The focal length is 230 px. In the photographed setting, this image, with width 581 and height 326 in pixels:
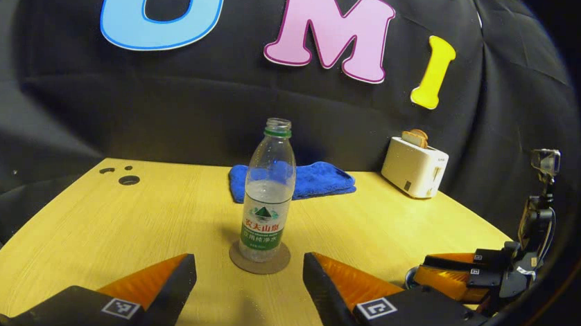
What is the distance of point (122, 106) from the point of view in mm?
440

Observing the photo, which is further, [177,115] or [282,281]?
[177,115]

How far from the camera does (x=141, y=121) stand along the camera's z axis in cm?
48.2

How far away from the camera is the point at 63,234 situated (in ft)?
0.720

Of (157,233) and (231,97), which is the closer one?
(157,233)

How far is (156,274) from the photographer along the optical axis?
0.337ft

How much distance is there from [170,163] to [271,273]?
462 millimetres

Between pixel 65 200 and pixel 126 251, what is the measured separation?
24.8 centimetres

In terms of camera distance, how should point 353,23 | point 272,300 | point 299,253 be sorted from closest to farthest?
point 272,300 → point 299,253 → point 353,23

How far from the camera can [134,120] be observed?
0.472 metres

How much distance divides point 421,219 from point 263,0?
0.796 metres

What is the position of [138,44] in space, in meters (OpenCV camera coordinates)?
(-0.352, -0.334, 0.371)

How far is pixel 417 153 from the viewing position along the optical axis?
63.5cm

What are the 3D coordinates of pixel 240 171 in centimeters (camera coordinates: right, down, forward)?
(-13.7, 2.6, 59.5)

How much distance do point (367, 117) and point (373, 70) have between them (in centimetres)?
17.5

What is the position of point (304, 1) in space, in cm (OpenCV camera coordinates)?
(6.5, -47.4, 43.2)

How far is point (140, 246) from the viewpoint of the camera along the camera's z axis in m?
0.287

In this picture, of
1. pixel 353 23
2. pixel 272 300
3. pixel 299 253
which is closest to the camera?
pixel 272 300

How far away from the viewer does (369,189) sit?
0.692 metres

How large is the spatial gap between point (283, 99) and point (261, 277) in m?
0.485

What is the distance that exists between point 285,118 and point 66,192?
0.631 meters

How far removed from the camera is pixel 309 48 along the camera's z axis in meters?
0.512

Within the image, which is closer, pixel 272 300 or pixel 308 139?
pixel 272 300
